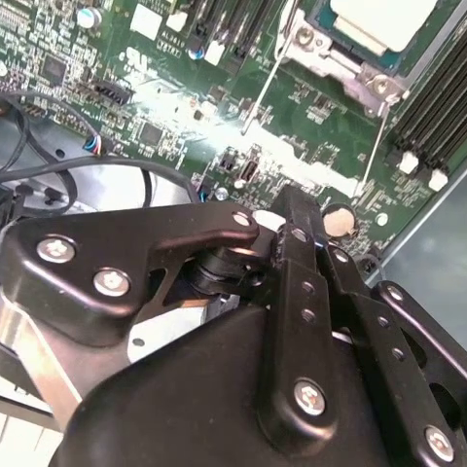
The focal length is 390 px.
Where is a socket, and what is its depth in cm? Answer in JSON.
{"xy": [321, 51], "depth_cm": 19.0}
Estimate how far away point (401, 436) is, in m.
0.066
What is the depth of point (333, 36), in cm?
18.7
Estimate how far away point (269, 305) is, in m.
0.088
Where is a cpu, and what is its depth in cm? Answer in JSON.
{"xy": [377, 17], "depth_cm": 18.0}
